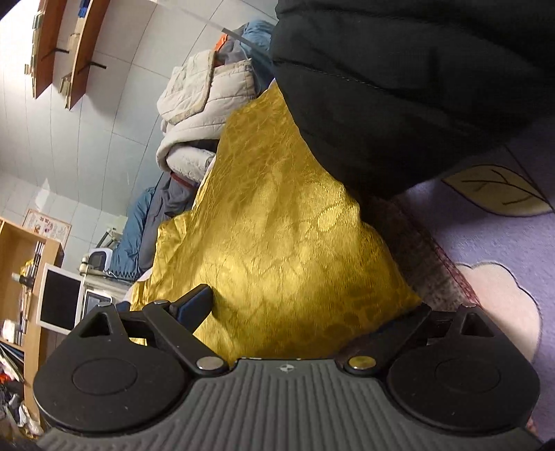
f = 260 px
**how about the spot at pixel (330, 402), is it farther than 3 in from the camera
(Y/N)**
N

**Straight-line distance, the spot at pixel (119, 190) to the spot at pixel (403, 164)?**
2372 mm

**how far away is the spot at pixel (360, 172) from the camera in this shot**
91 mm

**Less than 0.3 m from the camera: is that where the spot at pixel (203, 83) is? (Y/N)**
N

